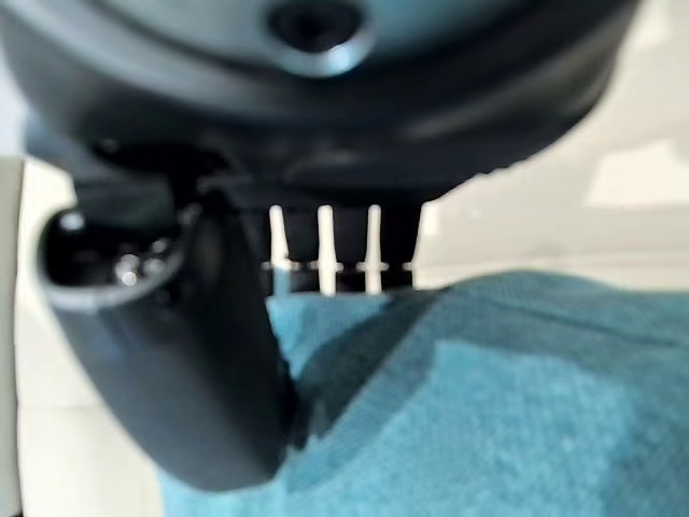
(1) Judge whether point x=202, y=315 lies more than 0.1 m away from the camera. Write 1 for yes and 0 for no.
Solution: 0
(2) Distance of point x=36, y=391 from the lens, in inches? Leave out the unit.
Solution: 20.3
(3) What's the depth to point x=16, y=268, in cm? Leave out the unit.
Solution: 50.7
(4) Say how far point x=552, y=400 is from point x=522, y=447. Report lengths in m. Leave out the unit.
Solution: 0.013
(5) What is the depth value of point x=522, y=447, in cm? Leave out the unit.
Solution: 7.5
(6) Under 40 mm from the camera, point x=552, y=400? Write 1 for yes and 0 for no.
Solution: 0
